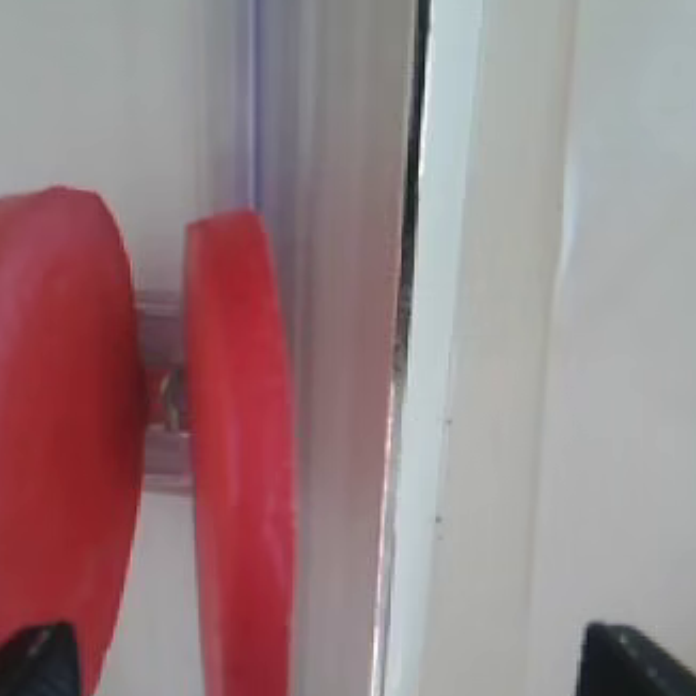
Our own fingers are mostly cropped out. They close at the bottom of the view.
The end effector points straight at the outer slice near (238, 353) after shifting 1.0 centimeters left and 3.5 centimeters up.
